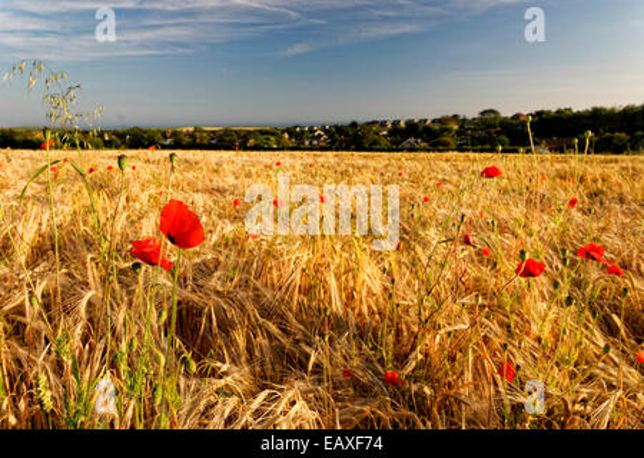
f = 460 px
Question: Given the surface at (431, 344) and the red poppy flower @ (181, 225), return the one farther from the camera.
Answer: The surface at (431, 344)

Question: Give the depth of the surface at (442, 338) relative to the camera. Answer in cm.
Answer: 79.4 cm

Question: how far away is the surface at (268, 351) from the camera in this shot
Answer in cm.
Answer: 78.0 cm

